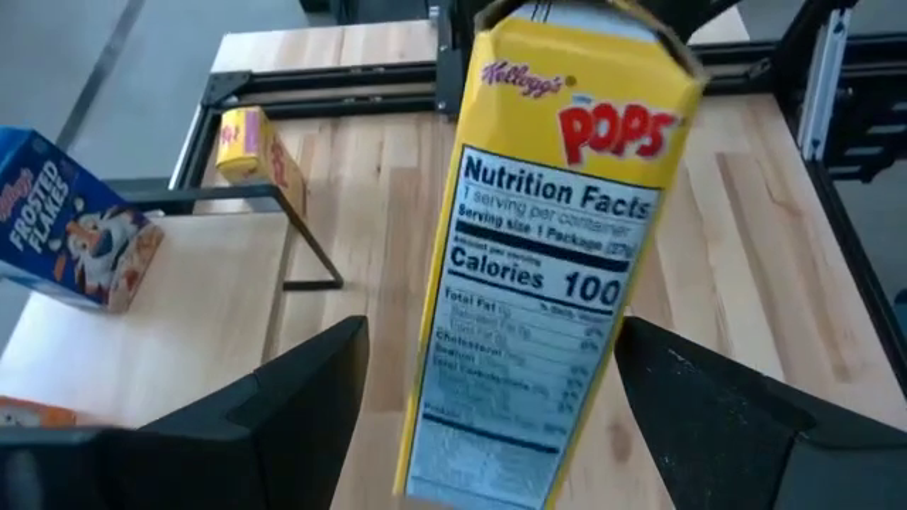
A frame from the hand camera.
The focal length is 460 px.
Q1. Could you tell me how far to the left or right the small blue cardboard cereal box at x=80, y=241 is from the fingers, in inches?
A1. Left by 10.1 inches

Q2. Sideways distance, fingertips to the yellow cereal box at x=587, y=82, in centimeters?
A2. Right by 1.1 centimeters

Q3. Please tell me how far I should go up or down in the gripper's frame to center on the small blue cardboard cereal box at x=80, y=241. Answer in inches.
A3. Down by 1.4 inches

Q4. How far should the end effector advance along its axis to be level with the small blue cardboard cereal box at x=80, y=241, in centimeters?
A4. 18.4 centimeters

